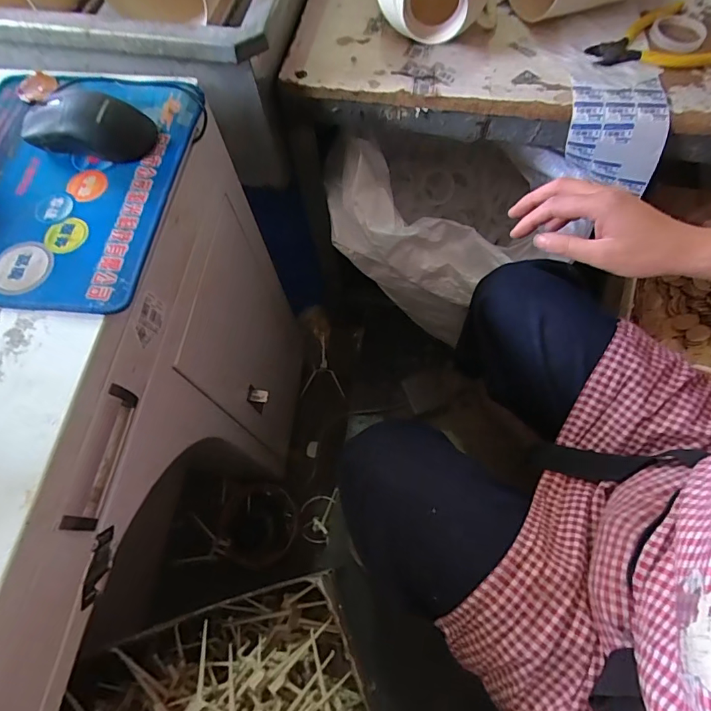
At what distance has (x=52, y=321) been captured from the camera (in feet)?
1.165

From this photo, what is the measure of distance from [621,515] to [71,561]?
458 mm

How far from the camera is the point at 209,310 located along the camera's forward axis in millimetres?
539

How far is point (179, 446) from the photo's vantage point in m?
0.490

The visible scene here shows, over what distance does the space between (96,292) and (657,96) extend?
61.5 cm

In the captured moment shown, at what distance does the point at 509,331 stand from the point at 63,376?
42.7 cm

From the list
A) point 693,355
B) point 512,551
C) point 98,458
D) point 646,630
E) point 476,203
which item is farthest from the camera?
point 476,203

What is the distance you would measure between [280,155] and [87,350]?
414mm

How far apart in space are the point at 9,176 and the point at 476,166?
68.2cm

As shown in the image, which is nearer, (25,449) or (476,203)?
(25,449)

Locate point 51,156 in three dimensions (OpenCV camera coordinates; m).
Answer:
(-0.276, -0.182, 0.421)

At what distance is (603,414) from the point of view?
491mm

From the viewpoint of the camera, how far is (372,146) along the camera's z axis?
661 mm

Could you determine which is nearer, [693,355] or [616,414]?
[616,414]

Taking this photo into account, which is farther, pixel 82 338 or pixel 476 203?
pixel 476 203

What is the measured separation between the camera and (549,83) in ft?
1.683

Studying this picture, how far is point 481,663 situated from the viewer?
1.428 feet

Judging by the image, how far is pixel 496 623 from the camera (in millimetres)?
409

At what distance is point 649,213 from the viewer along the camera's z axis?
371 millimetres

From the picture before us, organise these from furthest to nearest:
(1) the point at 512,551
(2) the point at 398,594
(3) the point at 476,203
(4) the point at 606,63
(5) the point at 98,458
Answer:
(3) the point at 476,203 → (4) the point at 606,63 → (2) the point at 398,594 → (1) the point at 512,551 → (5) the point at 98,458

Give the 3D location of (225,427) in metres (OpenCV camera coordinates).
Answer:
(-0.171, 0.095, 0.616)

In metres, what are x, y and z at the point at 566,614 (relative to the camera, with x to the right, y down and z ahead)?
(0.188, 0.230, 0.403)

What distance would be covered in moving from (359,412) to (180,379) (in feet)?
1.636
